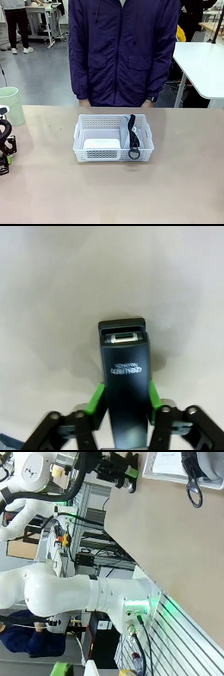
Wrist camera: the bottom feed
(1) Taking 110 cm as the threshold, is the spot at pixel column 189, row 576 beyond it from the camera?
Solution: No.
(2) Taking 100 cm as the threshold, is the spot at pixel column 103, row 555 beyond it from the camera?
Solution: Yes.
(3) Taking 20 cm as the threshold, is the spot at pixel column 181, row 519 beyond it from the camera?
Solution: Yes.
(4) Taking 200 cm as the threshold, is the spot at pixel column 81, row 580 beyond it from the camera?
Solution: No.
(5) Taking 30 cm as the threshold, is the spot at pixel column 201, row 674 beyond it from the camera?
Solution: Yes.
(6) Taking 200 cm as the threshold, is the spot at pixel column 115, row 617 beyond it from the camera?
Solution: No.
